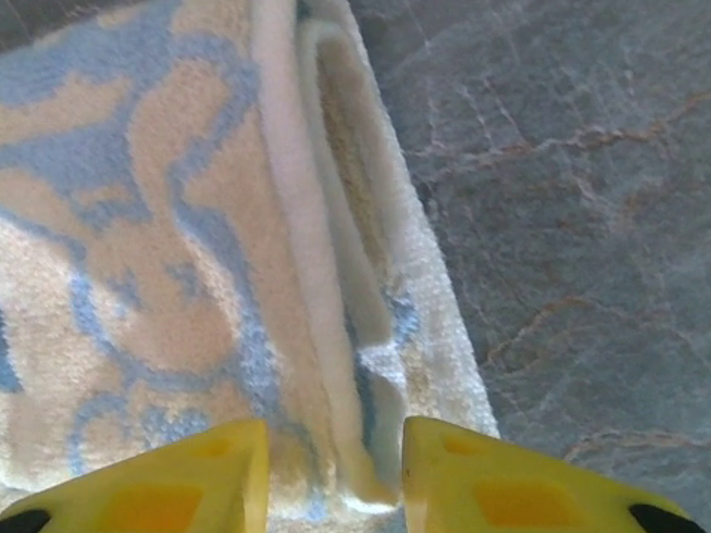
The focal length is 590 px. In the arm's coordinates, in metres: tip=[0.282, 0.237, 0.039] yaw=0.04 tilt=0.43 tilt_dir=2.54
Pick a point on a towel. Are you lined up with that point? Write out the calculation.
Towel: pixel (142, 230)
Where the gripper would land: (335, 444)
Offset right in the image ≈ -0.036 m
Offset up in the image ≈ 0.032 m
Image right, in the arm's axes = (cos(yaw), sin(yaw)) = (cos(0.04), sin(0.04)) = (0.999, 0.040)
Image up, in the arm's axes = (-sin(yaw), cos(yaw)) = (-0.040, 0.999)
Move = offset right · image right + offset up · image up = -0.036 · (0.999, 0.040) + 0.032 · (-0.040, 0.999) = (-0.037, 0.031) m
Goal = tip + move = (0.282, 0.237) + (-0.037, 0.031) = (0.245, 0.268) m
Length of the move = √((-0.037)² + 0.031²) = 0.048 m
Lined up (within 0.02 m)? 0.048 ≥ 0.02, so no
